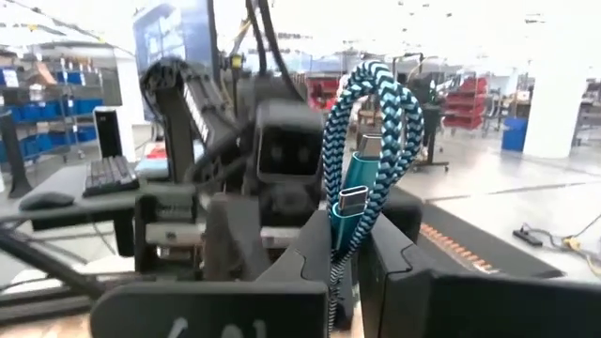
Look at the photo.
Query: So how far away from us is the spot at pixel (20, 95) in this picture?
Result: approximately 4.256m
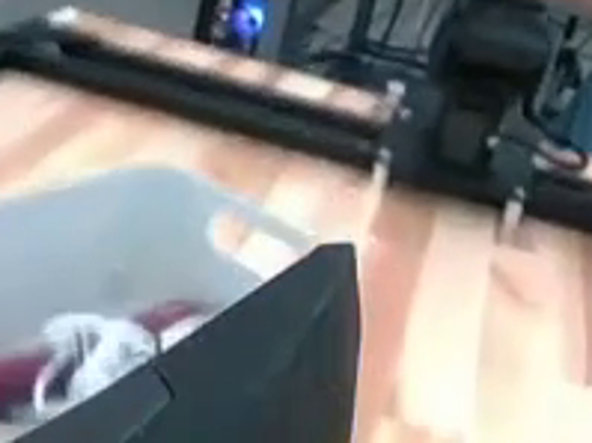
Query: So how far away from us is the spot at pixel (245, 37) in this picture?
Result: approximately 2.732m
